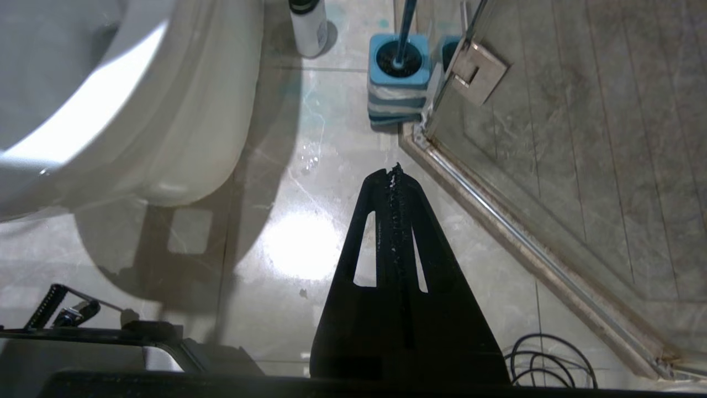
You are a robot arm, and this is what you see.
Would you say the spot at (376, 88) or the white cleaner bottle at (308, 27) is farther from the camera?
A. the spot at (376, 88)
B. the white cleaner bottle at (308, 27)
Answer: B
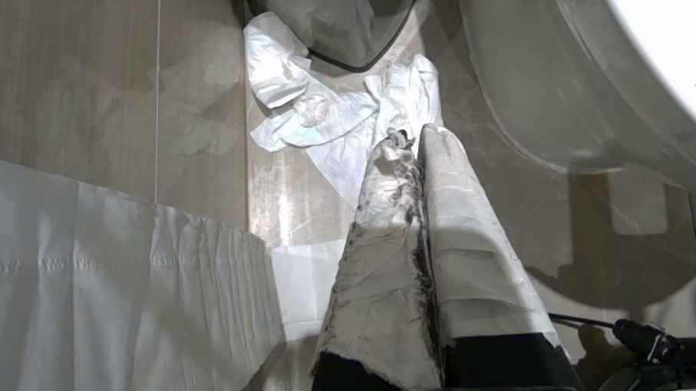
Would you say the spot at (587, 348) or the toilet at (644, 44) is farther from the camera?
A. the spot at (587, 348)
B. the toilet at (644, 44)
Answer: A
